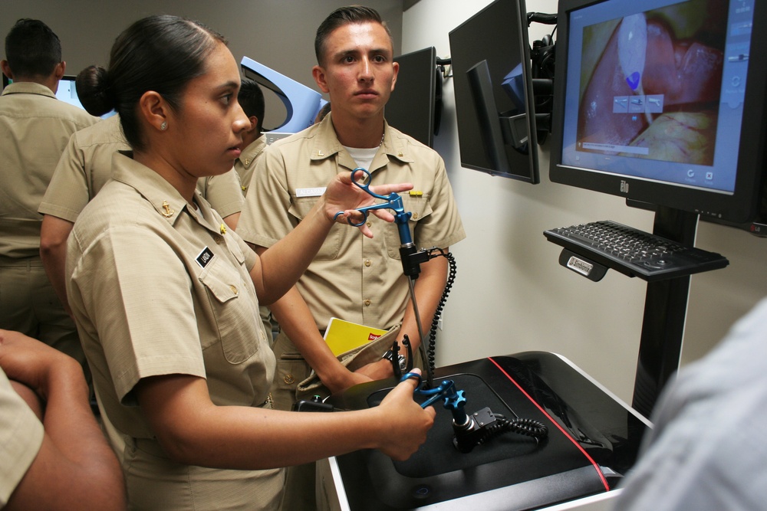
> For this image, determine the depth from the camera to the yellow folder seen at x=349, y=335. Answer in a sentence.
The depth of the yellow folder seen at x=349, y=335 is 1.55 m.
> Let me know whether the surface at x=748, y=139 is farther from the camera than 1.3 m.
No
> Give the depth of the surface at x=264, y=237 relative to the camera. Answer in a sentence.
The z-distance from the camera to the surface at x=264, y=237 is 1.56 m.
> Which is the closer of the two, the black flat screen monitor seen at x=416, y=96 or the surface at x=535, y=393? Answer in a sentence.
Checking the black flat screen monitor seen at x=416, y=96 against the surface at x=535, y=393, the one with less depth is the surface at x=535, y=393.
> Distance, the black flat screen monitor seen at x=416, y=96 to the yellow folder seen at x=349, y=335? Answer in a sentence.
A straight line from the black flat screen monitor seen at x=416, y=96 to the yellow folder seen at x=349, y=335 would be 1.08 m long.
